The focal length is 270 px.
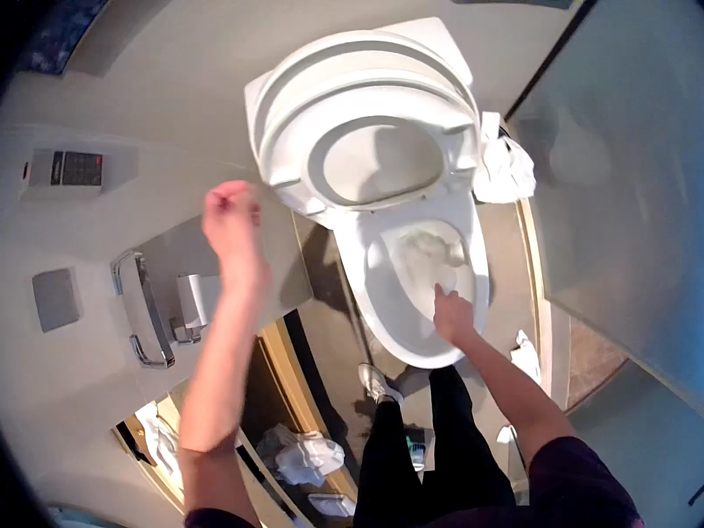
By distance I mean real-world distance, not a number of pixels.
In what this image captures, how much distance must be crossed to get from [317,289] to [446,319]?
3.424 ft

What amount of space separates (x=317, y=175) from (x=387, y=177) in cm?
15.7

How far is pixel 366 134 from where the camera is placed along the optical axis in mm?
376

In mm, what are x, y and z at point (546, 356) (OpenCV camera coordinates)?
(855, 420, 925)

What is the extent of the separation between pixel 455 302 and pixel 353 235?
0.299 m

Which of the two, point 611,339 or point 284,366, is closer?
point 611,339

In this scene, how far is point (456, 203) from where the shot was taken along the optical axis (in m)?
0.606

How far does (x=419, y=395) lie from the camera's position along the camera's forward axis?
1.249 metres

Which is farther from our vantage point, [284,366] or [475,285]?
[284,366]

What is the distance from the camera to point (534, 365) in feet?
3.103

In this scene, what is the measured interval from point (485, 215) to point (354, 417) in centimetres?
114.1

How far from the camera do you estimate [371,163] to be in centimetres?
47.0

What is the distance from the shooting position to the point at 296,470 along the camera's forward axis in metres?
0.852

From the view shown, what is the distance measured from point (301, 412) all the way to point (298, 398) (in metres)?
0.071

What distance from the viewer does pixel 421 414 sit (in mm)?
1179

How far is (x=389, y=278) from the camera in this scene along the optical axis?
32.83 inches

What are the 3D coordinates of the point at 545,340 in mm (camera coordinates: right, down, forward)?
(833, 339, 918)

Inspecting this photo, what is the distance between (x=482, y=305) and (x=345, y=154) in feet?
1.674

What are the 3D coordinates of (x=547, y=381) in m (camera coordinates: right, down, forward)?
(0.894, 0.557, 0.927)

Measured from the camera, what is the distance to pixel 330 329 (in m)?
1.178
